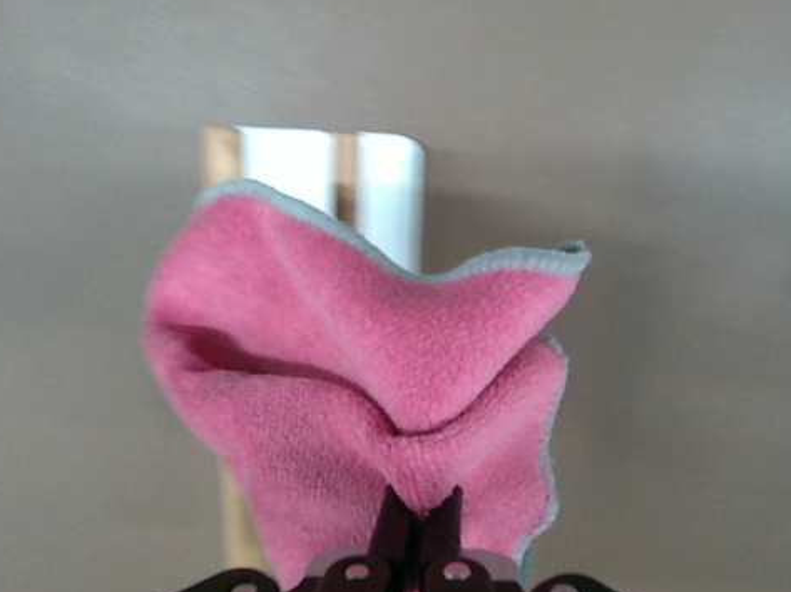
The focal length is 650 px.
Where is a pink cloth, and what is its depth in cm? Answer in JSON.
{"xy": [336, 373], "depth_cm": 16.7}
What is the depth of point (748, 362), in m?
0.410
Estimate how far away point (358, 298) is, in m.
0.152
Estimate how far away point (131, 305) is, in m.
0.384
